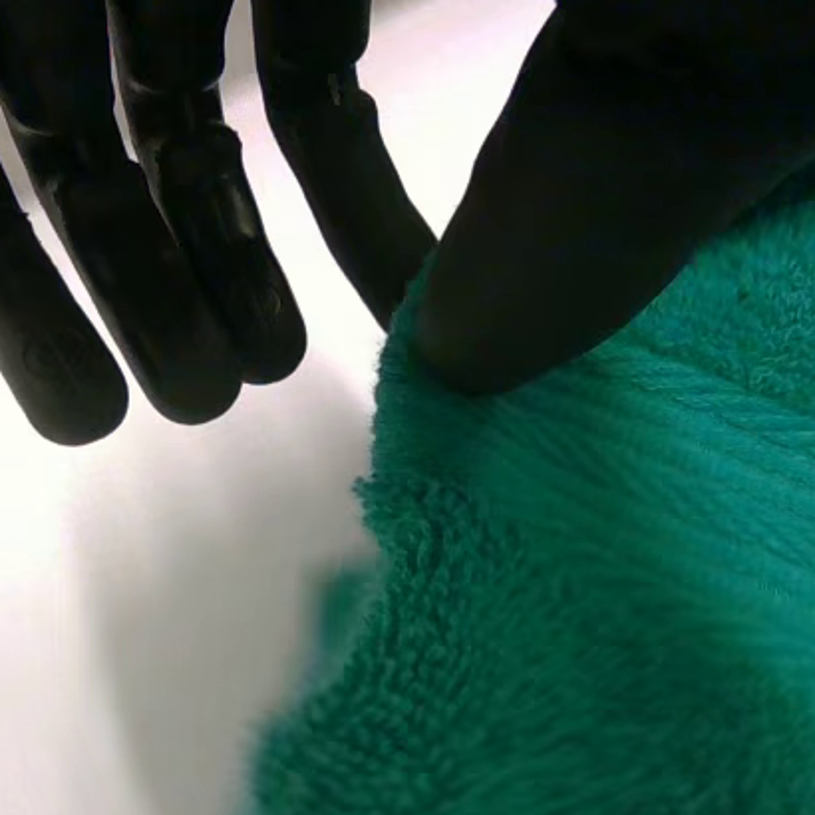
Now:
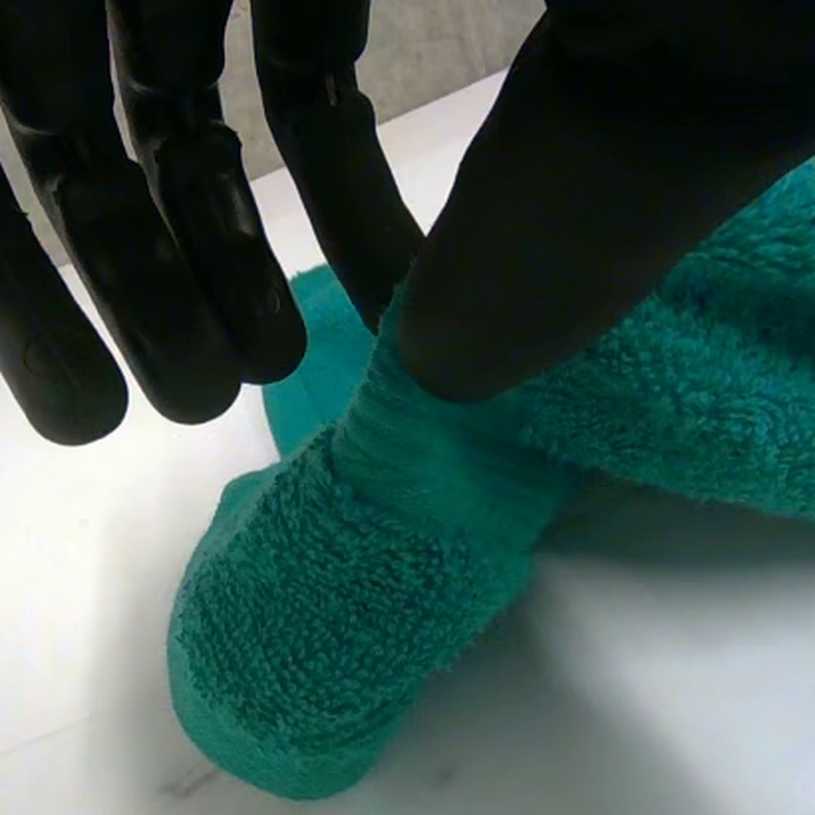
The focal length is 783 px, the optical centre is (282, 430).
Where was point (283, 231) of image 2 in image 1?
hidden
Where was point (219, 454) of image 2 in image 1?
[179, 516]
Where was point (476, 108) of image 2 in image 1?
[395, 47]
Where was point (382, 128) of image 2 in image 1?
hidden
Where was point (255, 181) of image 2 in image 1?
hidden
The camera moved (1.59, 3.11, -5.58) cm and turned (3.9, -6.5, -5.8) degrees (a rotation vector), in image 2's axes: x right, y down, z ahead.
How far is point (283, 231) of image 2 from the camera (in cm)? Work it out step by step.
Same point in image 1: hidden, so can't triangulate
Depth by eye ≈ 52.1 cm
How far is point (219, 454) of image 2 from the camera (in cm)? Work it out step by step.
Same point in image 1: (179, 516)
Lens distortion: small
Without the rotation = (179, 516) rotated by (-3.9, 6.5, 5.8) degrees = (257, 563)
Disparity in y = 563 - 454 = 109 px
Pixels from centre = 563 - 430 = 133 px
Depth = (focal length × move down - pixels from centre × move ahead) / disparity = (783 × 3.11 - 133 × (-5.58)) / 109 = (2435.13 - (-742.14)) / 109 = 3177.27 / 109 = 29.1 cm
